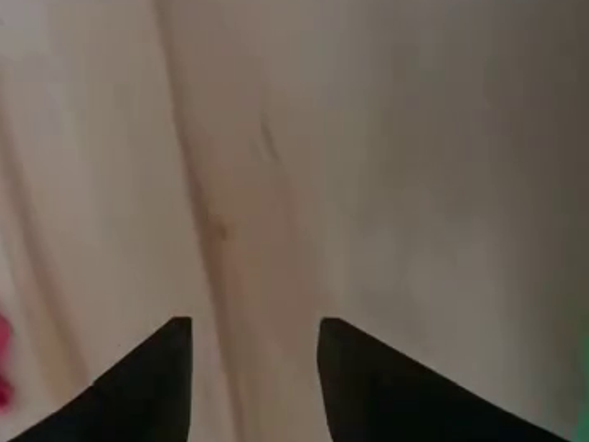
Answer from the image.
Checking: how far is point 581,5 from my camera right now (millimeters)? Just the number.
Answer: 151
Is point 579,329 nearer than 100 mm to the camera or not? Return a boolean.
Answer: False
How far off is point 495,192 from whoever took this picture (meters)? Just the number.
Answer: 0.17
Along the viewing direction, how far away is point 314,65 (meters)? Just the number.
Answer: 0.17
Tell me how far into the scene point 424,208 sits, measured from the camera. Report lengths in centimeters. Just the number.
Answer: 17
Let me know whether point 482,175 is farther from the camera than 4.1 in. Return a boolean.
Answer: True
